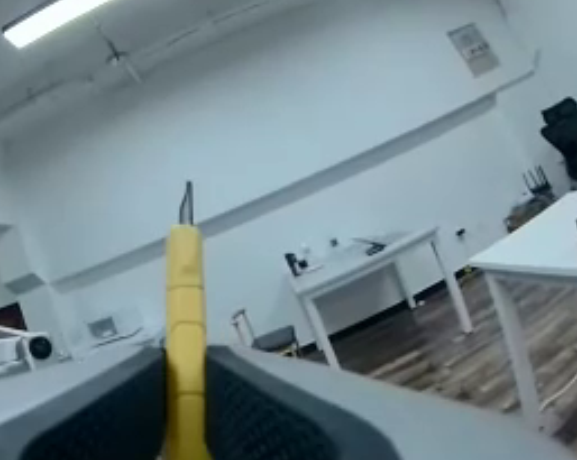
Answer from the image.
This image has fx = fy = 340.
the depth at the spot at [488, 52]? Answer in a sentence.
The spot at [488, 52] lies at roughly 3.24 m from the camera.
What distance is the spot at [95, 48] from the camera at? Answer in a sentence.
From where the picture was taken, the spot at [95, 48] is about 2.35 m away.
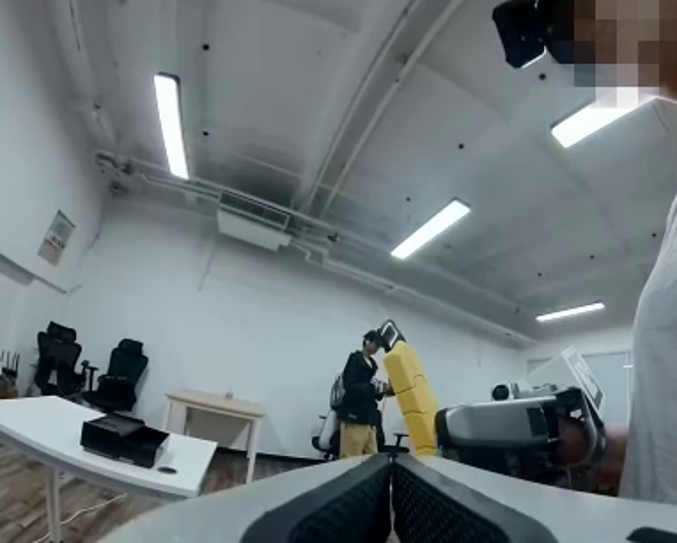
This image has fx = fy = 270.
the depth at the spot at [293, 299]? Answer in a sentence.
The spot at [293, 299] lies at roughly 3.90 m from the camera.
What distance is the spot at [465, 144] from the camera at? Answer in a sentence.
From where the picture was taken, the spot at [465, 144] is about 2.47 m away.
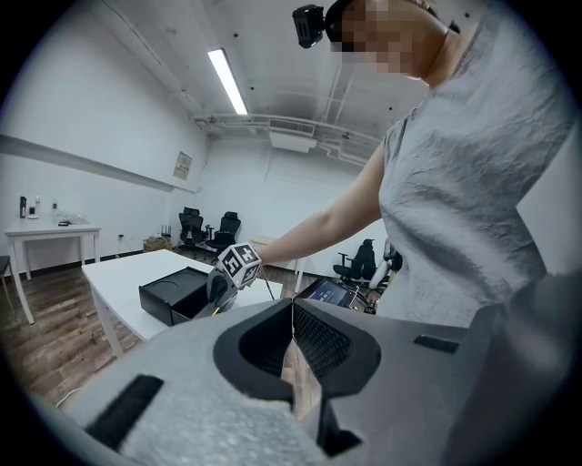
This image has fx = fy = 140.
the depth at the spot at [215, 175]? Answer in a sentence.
The spot at [215, 175] lies at roughly 3.15 m from the camera.
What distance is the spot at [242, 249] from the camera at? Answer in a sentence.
From where the picture was taken, the spot at [242, 249] is about 0.32 m away.
